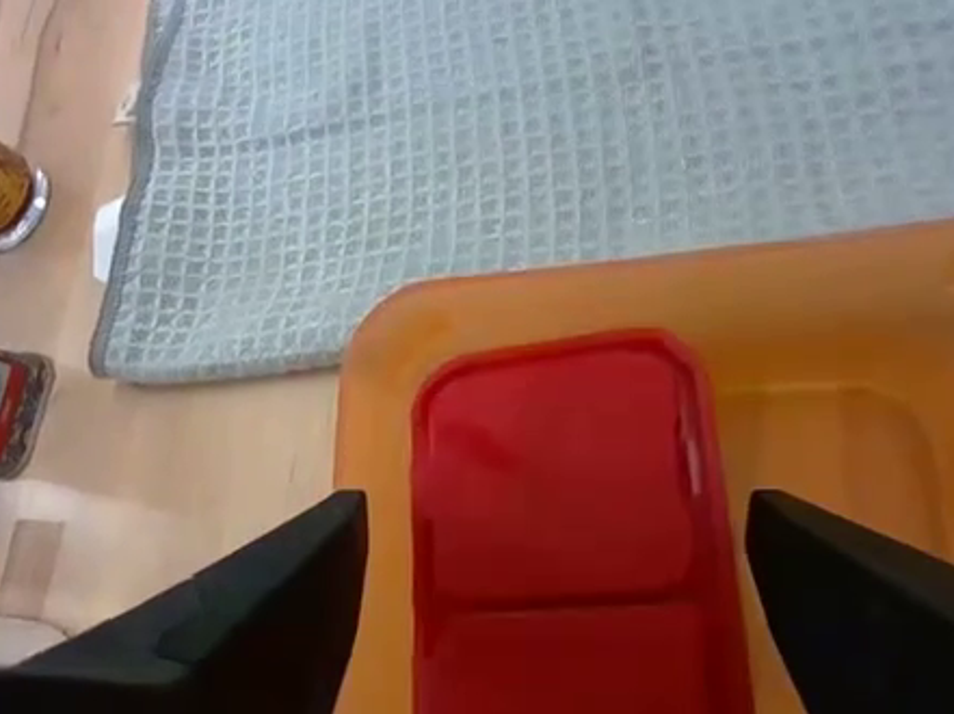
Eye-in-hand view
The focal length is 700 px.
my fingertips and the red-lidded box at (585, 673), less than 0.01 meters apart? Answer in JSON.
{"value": false}
